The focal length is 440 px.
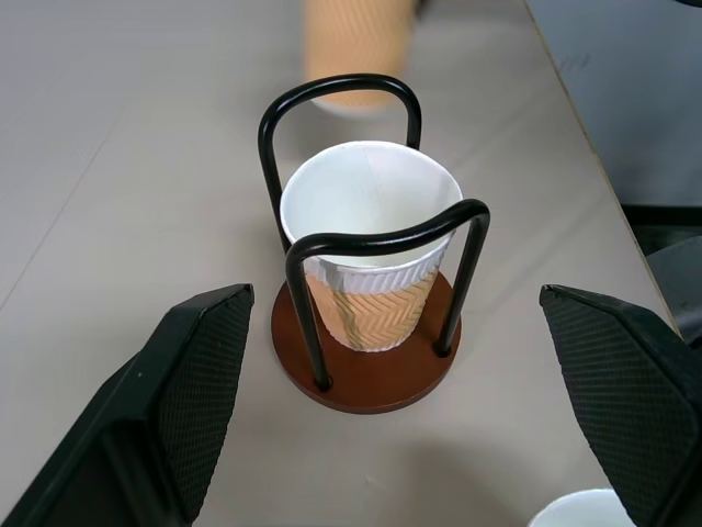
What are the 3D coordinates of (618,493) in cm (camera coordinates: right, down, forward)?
(4.8, 4.1, 7.6)

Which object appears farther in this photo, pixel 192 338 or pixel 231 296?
pixel 231 296

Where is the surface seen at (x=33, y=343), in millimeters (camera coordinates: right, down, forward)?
(-186, 46, 250)

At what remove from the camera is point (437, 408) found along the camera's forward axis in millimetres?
221

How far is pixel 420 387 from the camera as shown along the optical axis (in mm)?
219

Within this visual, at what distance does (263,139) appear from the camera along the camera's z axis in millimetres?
175

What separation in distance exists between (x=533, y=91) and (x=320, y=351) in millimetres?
316

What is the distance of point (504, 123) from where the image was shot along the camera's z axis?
0.351 metres

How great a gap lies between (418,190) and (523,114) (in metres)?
0.217

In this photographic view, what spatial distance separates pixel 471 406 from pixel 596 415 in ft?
0.475

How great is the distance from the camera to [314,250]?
12.9 cm

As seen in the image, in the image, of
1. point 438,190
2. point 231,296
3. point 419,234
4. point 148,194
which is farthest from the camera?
point 148,194

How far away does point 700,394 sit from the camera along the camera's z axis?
6.0cm

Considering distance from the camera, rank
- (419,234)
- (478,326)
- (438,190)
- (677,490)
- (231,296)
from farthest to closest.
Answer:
(478,326)
(438,190)
(419,234)
(231,296)
(677,490)

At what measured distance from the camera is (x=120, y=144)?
35.0 centimetres

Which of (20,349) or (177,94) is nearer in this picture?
(20,349)

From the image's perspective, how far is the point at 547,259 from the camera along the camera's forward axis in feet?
0.893

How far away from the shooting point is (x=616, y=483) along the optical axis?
0.076 meters

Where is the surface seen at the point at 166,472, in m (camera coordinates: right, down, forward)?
(-0.027, 0.031, 0.063)

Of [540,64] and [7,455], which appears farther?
[540,64]

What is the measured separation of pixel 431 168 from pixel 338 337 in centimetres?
9.8

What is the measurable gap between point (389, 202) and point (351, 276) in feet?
0.192

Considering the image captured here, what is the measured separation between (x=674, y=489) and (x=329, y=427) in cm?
17.0
